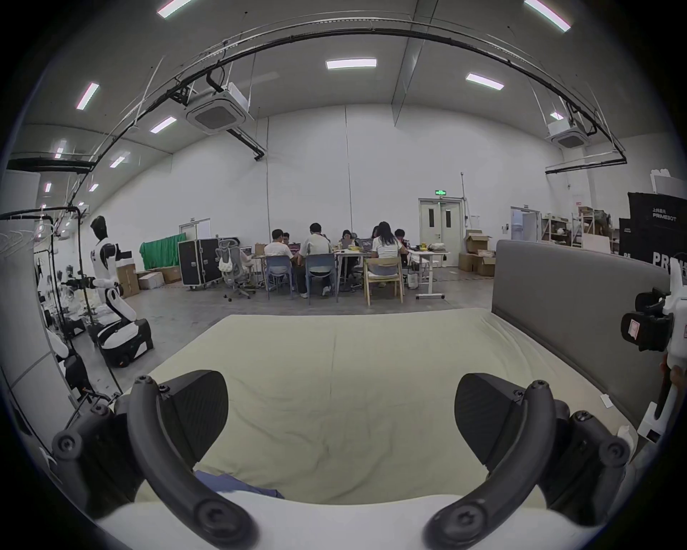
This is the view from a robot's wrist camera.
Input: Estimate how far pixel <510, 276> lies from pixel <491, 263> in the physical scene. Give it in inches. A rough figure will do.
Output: About 172 in.
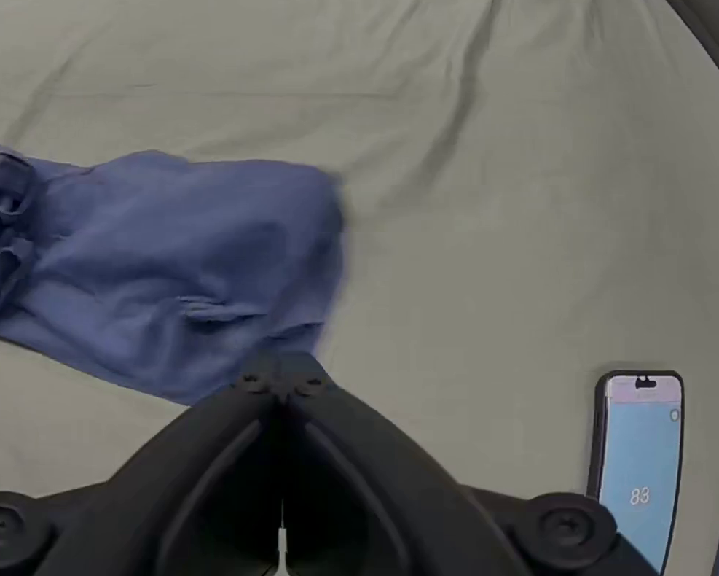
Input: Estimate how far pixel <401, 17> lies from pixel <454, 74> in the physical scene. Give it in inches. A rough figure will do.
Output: About 4 in.
